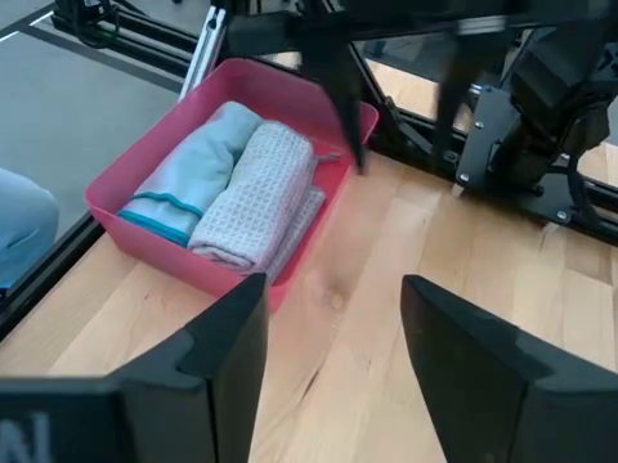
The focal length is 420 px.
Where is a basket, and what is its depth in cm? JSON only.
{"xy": [175, 259], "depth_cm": 33.4}
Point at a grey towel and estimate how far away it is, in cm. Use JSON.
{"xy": [260, 193], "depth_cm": 37.8}
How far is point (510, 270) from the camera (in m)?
0.416
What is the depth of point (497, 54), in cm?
22.4
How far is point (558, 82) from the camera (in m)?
0.362
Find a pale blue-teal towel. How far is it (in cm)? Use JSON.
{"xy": [187, 169], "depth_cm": 39.4}
